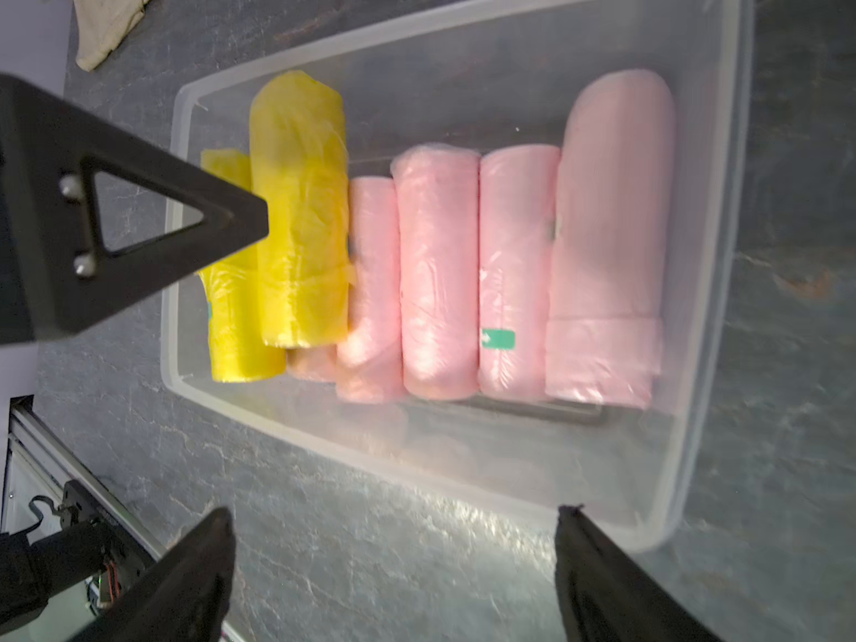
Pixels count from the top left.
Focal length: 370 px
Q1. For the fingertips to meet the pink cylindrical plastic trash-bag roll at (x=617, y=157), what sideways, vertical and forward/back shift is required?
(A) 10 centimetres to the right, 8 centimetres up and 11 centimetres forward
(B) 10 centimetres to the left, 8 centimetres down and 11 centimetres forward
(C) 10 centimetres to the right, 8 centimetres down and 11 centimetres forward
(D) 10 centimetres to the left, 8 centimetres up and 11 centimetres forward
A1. (A)

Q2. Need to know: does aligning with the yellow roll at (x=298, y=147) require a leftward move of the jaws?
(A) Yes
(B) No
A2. (A)

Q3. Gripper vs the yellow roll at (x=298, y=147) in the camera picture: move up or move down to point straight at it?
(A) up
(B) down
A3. (A)

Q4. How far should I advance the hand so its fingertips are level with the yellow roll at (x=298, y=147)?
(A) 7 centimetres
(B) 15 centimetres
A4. (B)

